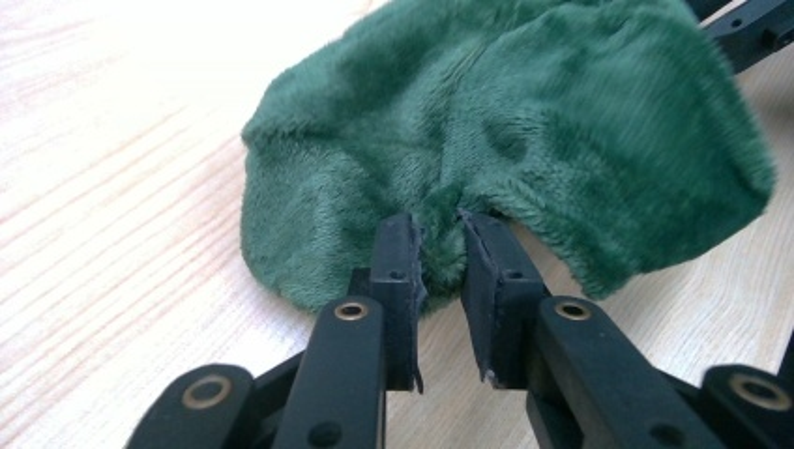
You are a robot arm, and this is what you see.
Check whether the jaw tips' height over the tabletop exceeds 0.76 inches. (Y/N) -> Y.
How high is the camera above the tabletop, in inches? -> ~5.9 inches.
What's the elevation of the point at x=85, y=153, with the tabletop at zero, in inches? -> ~0.0 inches.
